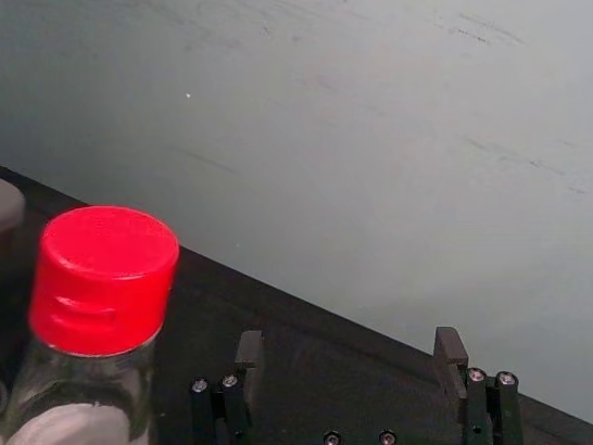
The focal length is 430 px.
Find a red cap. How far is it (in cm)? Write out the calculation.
Position in the image: (106, 261)
Edge pixels: (91, 354), (116, 207)
Size in the image = √((116 - 91)² + (354 - 207)²) = 149 px
Actual size ≈ 3.4 cm
Distance = focal length · actual size / size in the image = 430 · 3.4 / 149 = 9.8 cm
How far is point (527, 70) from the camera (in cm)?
53.2
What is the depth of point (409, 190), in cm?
62.8
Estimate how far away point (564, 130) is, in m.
0.545
